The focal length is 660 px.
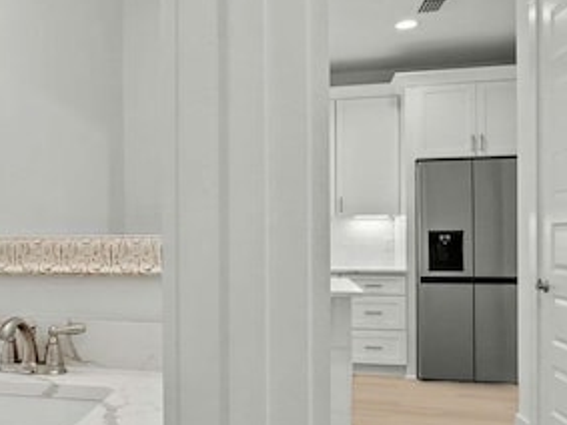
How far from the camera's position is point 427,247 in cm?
526

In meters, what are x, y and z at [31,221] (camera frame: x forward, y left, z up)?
(1.59, 0.63, -0.02)

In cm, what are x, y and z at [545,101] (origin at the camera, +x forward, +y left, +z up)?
(351, -122, 53)

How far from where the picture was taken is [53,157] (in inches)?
62.8

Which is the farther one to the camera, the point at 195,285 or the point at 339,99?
the point at 339,99

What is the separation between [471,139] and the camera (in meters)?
5.33

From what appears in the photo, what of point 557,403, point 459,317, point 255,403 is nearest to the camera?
point 255,403

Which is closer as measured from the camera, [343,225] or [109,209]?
[109,209]

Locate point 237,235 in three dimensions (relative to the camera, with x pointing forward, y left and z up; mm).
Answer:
(565, 41, -20)

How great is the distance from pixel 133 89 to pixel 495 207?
13.4 ft

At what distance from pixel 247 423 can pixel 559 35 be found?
3193 mm

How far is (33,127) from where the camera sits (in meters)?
1.60

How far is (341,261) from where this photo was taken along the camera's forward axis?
19.3ft

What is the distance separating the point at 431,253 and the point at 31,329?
4113 mm

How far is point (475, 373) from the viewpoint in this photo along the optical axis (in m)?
5.18

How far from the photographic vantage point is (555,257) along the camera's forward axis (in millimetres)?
3378

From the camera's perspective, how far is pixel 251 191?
0.56m

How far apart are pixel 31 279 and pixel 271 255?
3.92 ft

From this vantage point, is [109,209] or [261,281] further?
[109,209]

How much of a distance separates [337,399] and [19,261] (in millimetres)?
2315

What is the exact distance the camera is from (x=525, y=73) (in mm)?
3720

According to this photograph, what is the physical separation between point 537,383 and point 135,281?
2649mm

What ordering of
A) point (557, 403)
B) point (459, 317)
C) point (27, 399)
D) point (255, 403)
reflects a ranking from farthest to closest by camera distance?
1. point (459, 317)
2. point (557, 403)
3. point (27, 399)
4. point (255, 403)
